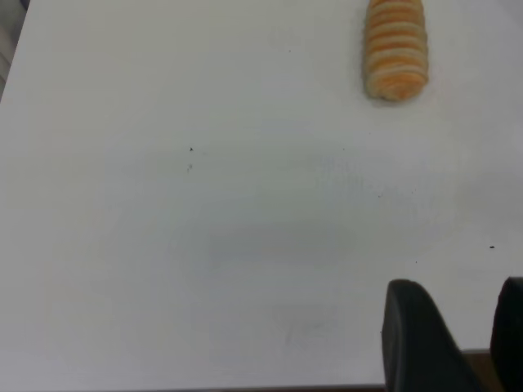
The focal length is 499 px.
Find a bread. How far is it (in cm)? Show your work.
Pixel: (396, 50)
Endpoints: (363, 50), (427, 50)
Size in pixels = 427 - 363 = 64 px
Physical size: about 6.5 cm
Depth = focal length * physical size / size in pixels = 499 * 6.5 / 64 = 50.7 cm
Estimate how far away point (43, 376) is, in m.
0.421
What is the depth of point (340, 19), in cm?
58.3
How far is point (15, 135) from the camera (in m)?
0.532
